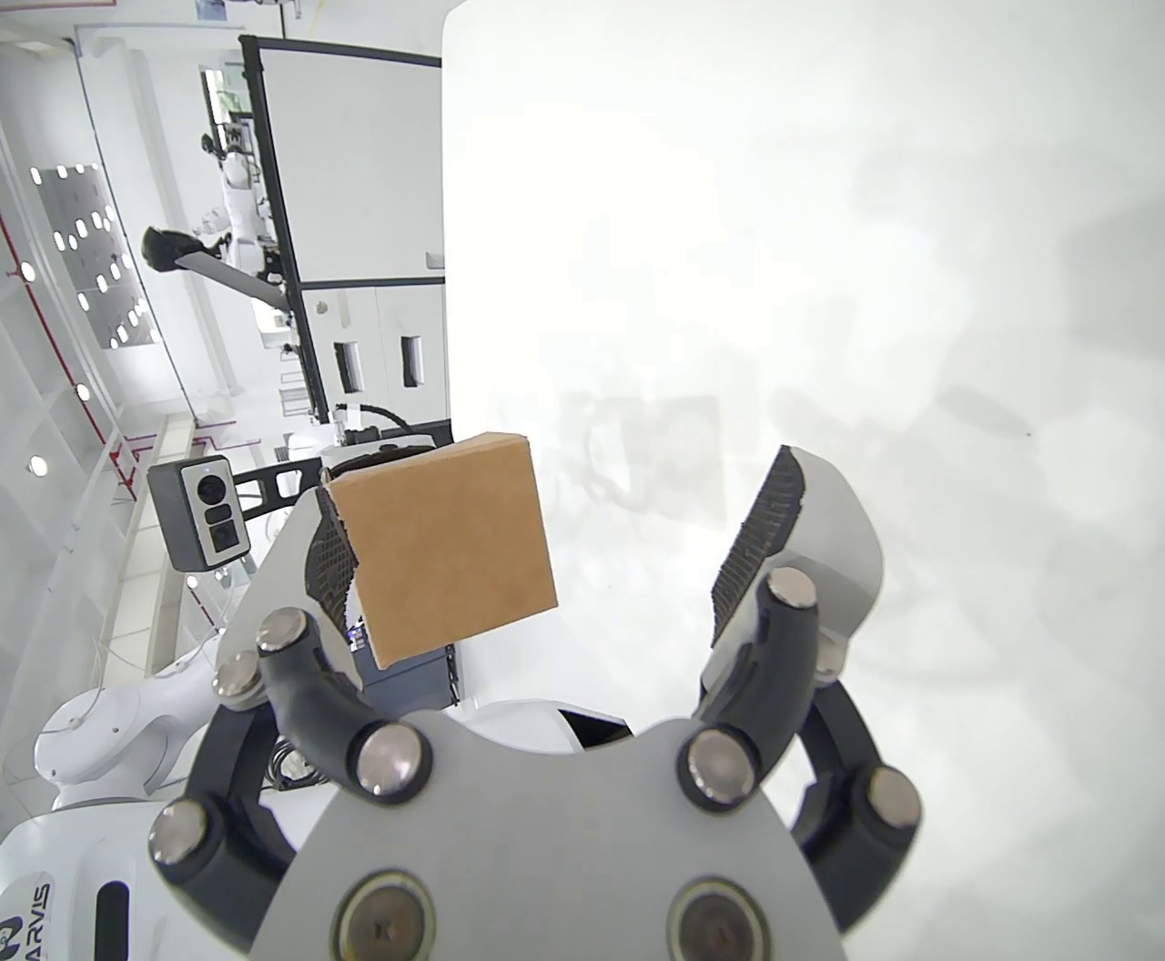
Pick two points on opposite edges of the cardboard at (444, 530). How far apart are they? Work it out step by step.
Physical size: about 8.2 cm
Endpoints: (423, 454), (474, 634)
Apparent size = sqrt((474 - 423)^2 + (634 - 454)^2) = 187 px
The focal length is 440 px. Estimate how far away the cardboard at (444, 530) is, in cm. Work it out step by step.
Distance from the camera = focal length * physical size / apparent size = 440 * 8.2 / 187 = 19.3 cm
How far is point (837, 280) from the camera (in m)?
0.177
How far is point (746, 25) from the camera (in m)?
0.182
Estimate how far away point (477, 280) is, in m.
0.532
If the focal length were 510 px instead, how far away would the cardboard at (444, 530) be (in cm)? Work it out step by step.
Distance from the camera = focal length * physical size / apparent size = 510 * 8.2 / 187 = 22.4 cm
